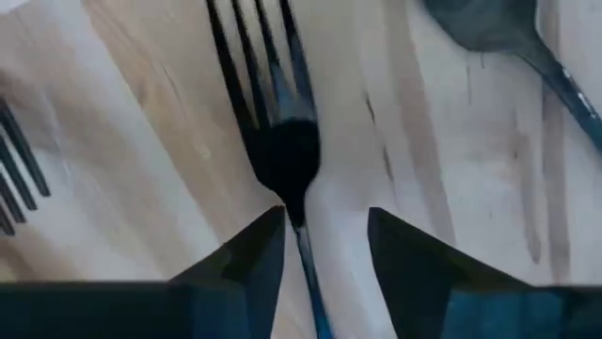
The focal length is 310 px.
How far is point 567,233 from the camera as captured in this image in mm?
122

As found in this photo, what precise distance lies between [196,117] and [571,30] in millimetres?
121

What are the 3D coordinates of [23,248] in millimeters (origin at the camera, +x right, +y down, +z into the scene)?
(-104, 30, 114)

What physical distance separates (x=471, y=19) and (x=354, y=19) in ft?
0.118

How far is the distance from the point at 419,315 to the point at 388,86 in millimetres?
67

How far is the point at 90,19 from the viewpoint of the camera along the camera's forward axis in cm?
8.8

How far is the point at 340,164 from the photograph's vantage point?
107 mm

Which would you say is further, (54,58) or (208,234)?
(208,234)

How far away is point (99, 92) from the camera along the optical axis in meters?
0.095

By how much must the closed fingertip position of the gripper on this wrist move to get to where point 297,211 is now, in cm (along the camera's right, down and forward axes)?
(-1.1, -0.2, 0.4)

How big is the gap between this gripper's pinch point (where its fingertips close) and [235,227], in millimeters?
35

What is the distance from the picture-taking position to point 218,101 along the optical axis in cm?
9.8

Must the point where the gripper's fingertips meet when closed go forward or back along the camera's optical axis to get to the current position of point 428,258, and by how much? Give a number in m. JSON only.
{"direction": "back", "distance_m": 0.041}

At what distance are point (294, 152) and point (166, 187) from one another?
47mm

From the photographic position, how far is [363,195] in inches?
4.41

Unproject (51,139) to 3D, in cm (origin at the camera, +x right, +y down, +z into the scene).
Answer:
(-8.2, -0.9, 10.0)

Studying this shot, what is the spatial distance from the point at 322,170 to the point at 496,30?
0.229 ft

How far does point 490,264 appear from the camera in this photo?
126 mm

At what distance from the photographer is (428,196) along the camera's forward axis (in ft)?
0.372

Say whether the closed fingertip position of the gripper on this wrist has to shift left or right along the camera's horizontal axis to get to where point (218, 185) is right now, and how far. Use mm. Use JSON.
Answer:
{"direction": "left", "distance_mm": 39}

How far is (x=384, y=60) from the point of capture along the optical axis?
0.095 metres

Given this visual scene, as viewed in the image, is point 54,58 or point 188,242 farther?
point 188,242

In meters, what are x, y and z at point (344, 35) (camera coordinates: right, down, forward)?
(0.014, -0.040, 0.092)

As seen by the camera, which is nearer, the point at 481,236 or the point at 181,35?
the point at 181,35

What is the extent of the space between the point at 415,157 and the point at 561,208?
2.54 inches
